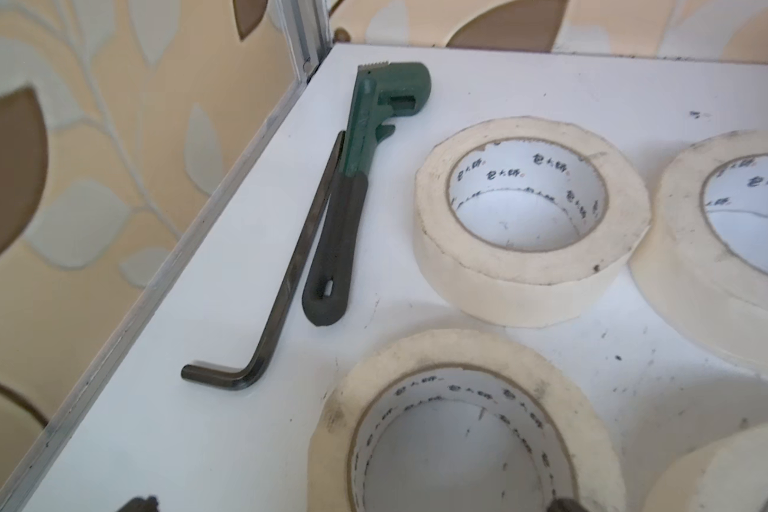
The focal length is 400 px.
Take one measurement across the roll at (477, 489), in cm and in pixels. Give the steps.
True size ≈ 11.2 cm
Opposite edges: (307, 489), (625, 489)
Size in the image = 625 − 307 = 318 px
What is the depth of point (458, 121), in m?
0.301
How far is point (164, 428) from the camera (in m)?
0.210
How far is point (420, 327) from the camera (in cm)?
21.8
